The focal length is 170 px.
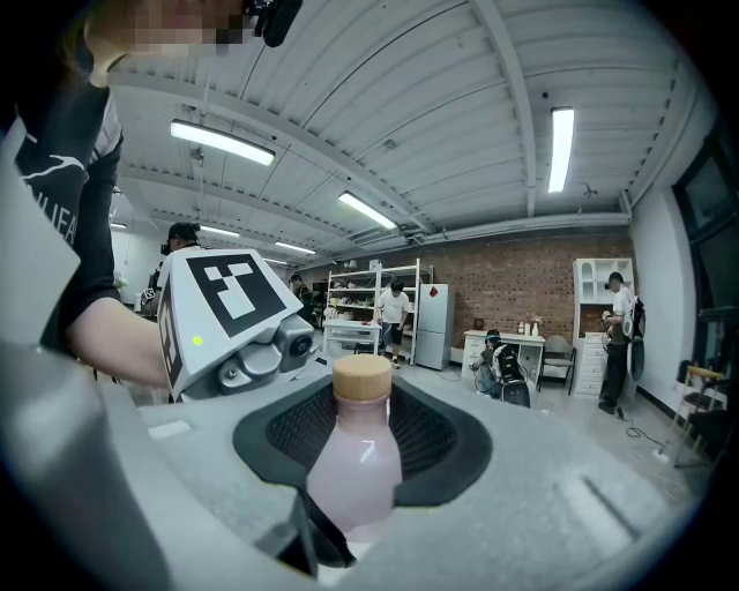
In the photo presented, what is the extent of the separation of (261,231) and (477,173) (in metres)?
5.143

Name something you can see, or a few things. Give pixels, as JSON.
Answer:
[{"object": "small container", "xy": [355, 462]}]

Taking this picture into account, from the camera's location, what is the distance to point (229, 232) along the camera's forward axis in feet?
11.633

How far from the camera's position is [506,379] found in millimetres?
1313

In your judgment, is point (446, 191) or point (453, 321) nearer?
point (446, 191)

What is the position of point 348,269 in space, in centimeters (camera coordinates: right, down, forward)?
(-57.1, -61.5, 510.1)

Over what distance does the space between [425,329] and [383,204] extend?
2350 mm

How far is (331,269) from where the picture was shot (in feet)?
18.064

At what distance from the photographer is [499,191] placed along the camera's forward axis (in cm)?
202.8

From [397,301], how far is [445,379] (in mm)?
1412

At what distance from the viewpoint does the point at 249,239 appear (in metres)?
4.909

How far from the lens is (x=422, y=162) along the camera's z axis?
6.047ft

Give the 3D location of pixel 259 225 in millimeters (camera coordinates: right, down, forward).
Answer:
(-2827, -1691, 3982)

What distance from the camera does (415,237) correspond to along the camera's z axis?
3497 mm

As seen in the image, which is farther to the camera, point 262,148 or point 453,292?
point 453,292

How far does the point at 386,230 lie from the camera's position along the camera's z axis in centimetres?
364.8

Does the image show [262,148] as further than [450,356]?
No

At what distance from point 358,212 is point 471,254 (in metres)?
2.375
